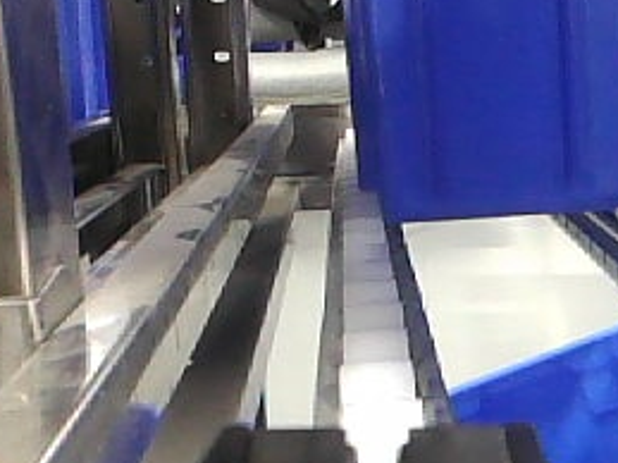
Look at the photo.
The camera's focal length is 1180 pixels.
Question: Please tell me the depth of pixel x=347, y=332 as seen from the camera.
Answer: Approx. 0.327 meters.

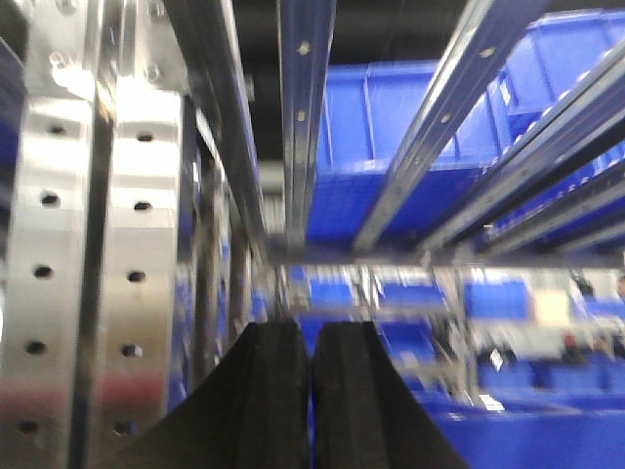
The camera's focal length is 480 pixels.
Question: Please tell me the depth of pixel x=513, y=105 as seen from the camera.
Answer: Approx. 0.860 meters.

